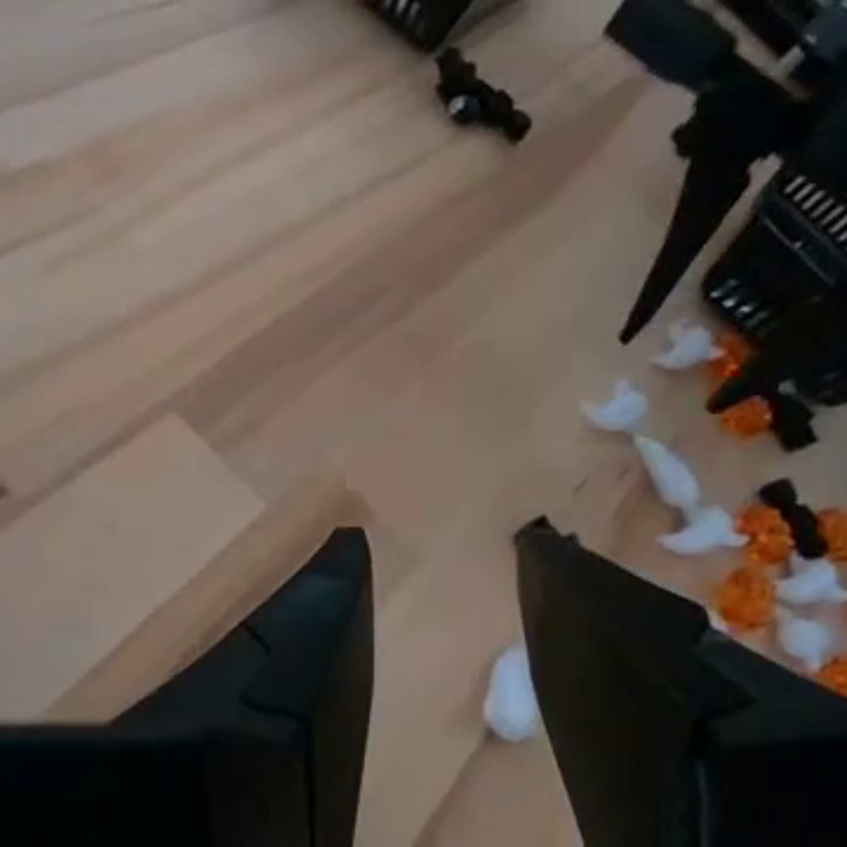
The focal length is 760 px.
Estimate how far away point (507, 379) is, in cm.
29.4
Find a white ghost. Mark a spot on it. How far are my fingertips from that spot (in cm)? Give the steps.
Where the fingertips would meet: at (459, 563), depth ≈ 11.0 cm
White ghost: at (511, 714), depth ≈ 22.4 cm
Forward = object depth - fingertip depth = 22.4 - 11.0 = 11.4 cm
Right of the fingertips ≈ 2.6 cm
Down from the fingertips ≈ 6.5 cm
Total distance = sqrt(forward^2 + right^2 + down^2) = sqrt(11.4^2 + 2.6^2 + 6.5^2) = 13.4 cm
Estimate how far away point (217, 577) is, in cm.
21.6
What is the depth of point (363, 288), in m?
0.28
